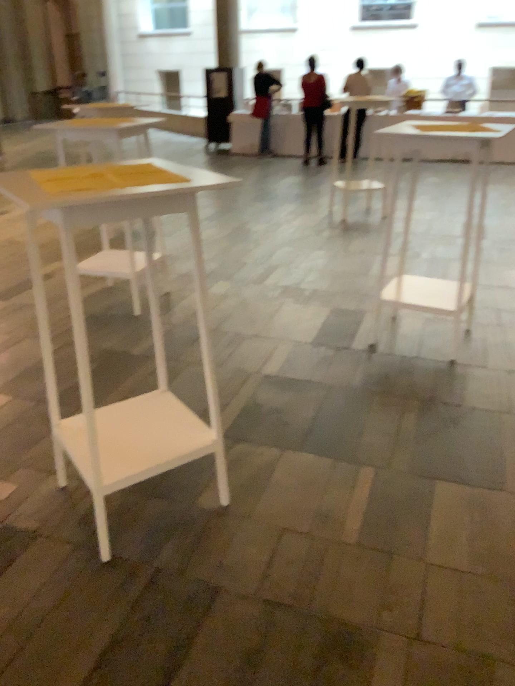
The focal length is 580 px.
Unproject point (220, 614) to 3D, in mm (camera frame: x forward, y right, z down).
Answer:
(1724, -115, 814)

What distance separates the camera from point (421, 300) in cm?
329

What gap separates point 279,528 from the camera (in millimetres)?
2045

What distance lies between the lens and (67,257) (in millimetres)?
1548

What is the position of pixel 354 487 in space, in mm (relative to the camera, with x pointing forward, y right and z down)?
(2238, 370, 568)

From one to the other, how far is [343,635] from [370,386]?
1476mm

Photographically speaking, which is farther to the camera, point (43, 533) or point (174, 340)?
point (174, 340)

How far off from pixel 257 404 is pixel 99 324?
1.40m

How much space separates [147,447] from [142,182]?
896 millimetres

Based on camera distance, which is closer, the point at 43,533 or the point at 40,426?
the point at 43,533

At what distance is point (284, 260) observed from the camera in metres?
4.87

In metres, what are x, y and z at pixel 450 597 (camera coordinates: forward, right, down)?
(1.76, 0.59, 0.78)

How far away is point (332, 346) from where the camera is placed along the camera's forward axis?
339cm

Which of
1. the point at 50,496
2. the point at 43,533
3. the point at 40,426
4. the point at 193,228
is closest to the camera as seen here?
the point at 193,228

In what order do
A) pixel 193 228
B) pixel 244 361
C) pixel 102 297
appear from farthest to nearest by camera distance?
pixel 102 297 > pixel 244 361 > pixel 193 228

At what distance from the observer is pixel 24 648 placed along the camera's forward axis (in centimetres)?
162

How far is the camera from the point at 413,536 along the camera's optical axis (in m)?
2.00

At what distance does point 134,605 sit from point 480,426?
5.53 ft

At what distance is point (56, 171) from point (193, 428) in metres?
0.98

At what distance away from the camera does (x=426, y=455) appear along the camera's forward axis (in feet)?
7.94

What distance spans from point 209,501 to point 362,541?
0.58m

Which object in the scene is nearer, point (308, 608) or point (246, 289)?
point (308, 608)

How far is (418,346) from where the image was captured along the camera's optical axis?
336 centimetres
